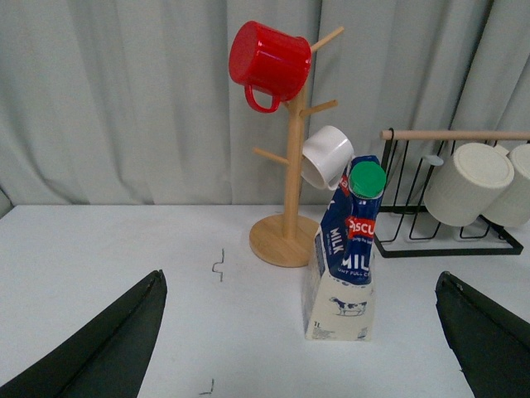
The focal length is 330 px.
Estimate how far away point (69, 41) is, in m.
0.428
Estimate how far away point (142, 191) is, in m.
0.597
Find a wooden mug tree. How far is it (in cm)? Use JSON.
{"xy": [282, 238], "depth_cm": 51.7}
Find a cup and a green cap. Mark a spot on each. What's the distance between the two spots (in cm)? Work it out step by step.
Cup: pixel (269, 61), depth ≈ 33.9 cm
Green cap: pixel (367, 176), depth ≈ 27.6 cm
Offset in the image plane ≈ 14.7 cm
Depth offset = 33.9 - 27.6 = 6.3 cm
Total distance = √(offset in the image plane² + depth offset²) = √(14.7² + 6.3²) = 16.0 cm
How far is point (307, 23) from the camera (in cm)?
43.9
